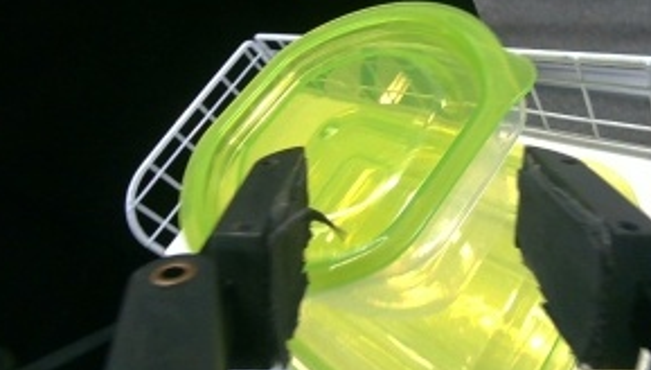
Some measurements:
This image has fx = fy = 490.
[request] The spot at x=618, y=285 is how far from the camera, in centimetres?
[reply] 7.0 centimetres.
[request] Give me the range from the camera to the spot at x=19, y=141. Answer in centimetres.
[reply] 105.5 centimetres.
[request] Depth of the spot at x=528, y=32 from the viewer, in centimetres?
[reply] 148.5 centimetres.
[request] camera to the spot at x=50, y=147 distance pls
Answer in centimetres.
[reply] 109.5 centimetres.
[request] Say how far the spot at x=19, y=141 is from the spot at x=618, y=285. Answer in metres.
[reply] 1.194 metres.
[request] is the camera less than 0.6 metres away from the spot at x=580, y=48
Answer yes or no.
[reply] No.
